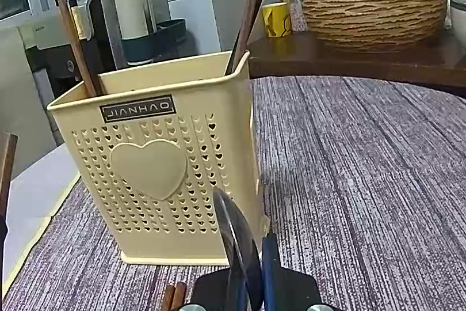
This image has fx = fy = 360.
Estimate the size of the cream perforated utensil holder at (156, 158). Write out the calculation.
True span ≈ 16.6 cm
Edge pixels: (146, 65), (168, 264)
Span in the image = √((168 - 146)² + (264 - 65)²) = 200 px
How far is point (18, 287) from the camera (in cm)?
27.4
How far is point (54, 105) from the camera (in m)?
0.221
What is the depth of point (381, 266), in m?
0.251
